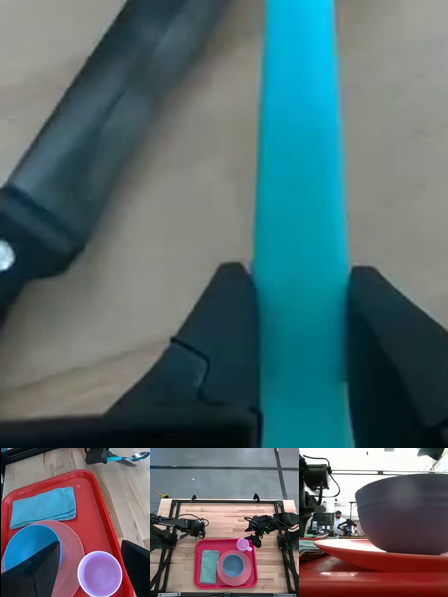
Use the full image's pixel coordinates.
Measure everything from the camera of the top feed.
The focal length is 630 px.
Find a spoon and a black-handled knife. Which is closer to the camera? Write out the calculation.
Spoon: pixel (296, 171), depth ≈ 9.5 cm
Black-handled knife: pixel (55, 189), depth ≈ 12.5 cm
Comparison: 9.5 < 12.5
Closer: spoon
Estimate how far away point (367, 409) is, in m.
0.088
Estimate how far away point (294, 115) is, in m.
0.094
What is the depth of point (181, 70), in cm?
12.8
